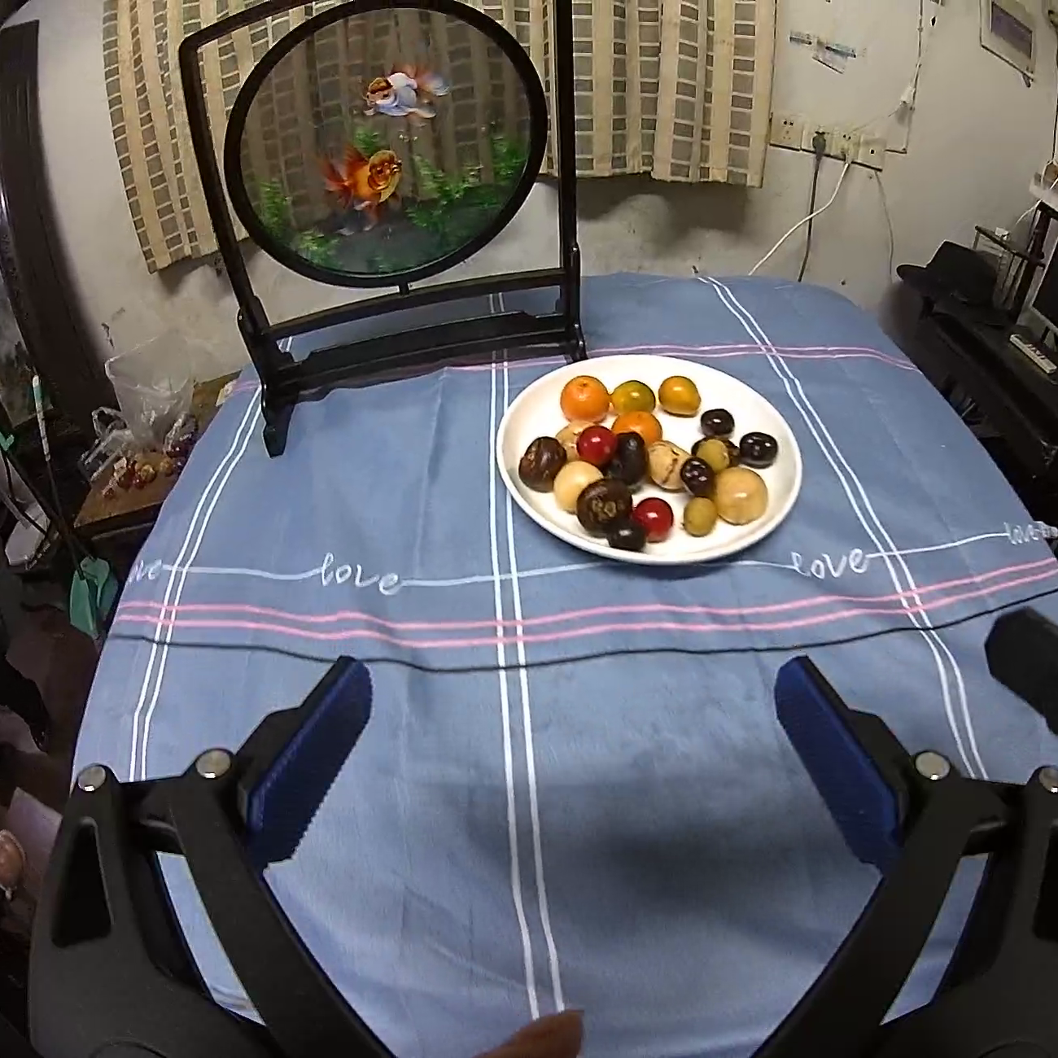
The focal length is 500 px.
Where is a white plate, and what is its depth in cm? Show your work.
Location: (532, 417)
Opposite edges: (497, 448), (800, 470)
Apparent size = √((800 - 497)² + (470 - 448)²) = 304 px
Real size ≈ 25.4 cm
Depth = focal length · real size / apparent size = 500 · 25.4 / 304 = 41.8 cm
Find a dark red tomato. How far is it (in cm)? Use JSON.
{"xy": [650, 512], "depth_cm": 35.8}
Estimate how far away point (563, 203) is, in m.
0.415
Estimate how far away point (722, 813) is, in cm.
24.7
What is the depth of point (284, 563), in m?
0.365
